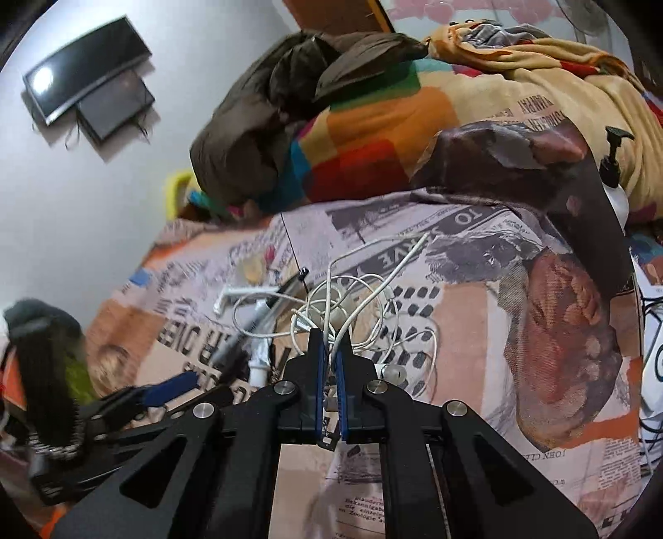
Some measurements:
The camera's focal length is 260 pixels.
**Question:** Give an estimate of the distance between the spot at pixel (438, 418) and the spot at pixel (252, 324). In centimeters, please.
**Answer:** Around 19.4 cm.

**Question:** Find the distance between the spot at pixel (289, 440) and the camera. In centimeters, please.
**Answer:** Around 6.4 cm.

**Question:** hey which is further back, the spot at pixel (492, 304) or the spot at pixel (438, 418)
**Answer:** The spot at pixel (492, 304).

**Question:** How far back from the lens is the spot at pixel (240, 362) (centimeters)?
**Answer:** Around 22.1 cm.

